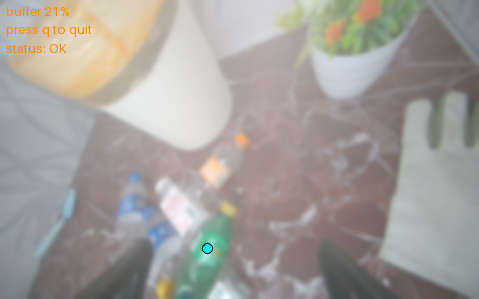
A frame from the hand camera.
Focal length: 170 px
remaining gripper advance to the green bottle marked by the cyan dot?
11.6 cm.

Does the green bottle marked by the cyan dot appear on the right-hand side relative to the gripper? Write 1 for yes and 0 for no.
0

